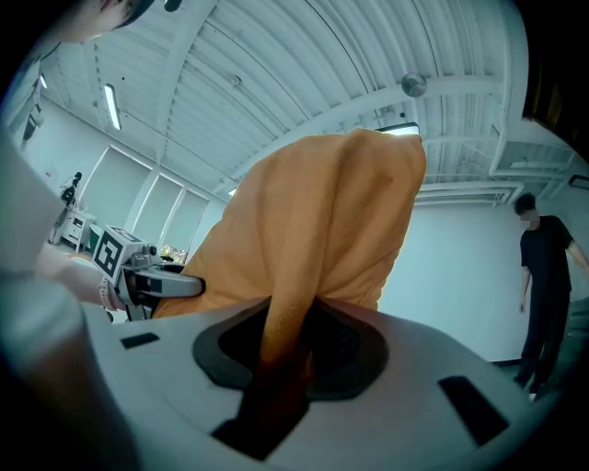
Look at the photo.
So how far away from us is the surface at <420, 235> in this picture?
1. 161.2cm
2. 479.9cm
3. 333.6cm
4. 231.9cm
1
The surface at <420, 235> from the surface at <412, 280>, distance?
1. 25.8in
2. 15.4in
1
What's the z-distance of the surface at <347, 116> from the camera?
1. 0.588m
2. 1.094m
2
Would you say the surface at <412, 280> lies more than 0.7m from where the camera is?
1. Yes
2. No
1
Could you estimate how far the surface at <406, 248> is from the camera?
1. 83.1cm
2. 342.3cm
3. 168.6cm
3
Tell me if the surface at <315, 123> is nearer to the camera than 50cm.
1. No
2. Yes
1
